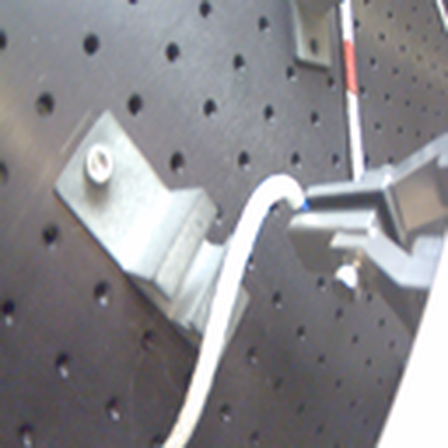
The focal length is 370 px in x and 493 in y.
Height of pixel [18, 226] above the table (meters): 0.000
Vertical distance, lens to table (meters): 0.130
